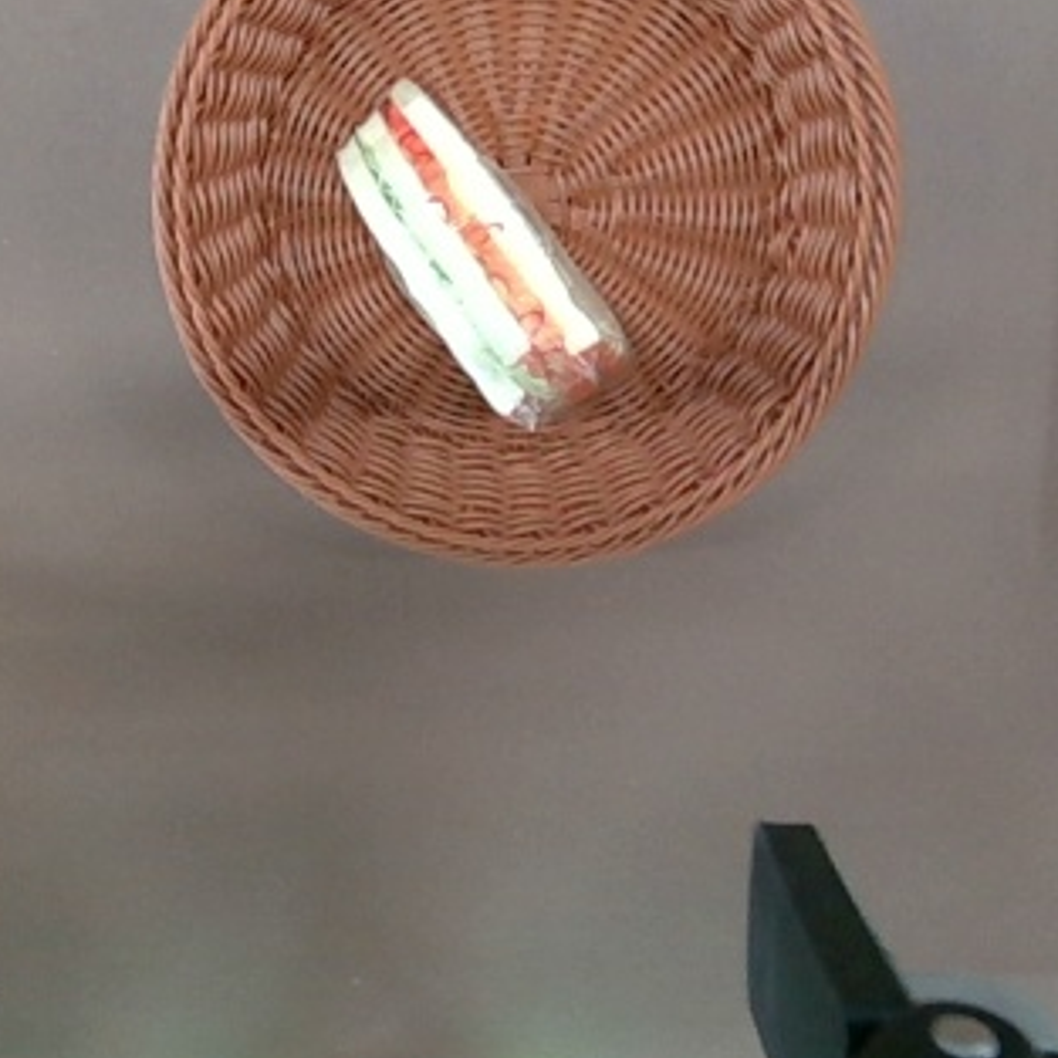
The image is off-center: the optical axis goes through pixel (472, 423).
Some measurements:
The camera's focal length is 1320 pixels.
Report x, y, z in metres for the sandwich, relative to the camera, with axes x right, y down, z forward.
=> (0.003, -0.061, 0.483)
